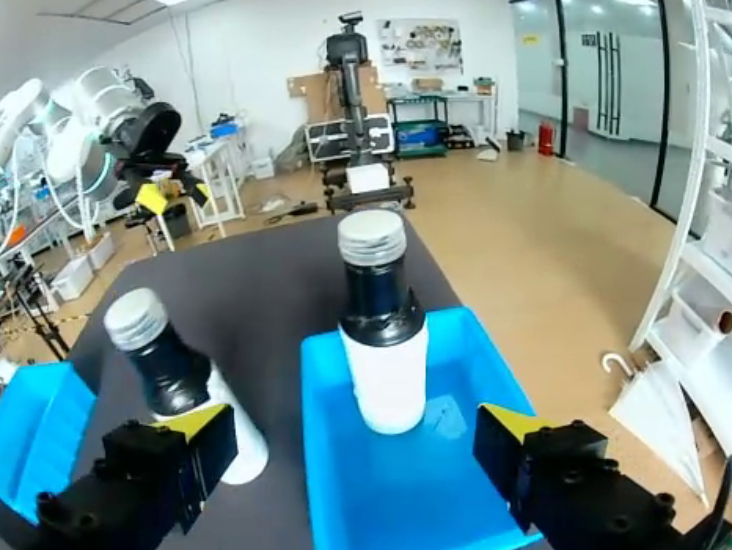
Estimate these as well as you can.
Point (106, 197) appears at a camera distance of 49 cm.
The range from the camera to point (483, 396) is 29 cm.
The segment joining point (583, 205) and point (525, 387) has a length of 204 cm.
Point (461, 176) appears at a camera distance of 306 cm.
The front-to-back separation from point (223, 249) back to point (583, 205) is 173 cm.
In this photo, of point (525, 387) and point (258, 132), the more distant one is point (258, 132).
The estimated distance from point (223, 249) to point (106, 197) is 28 cm.
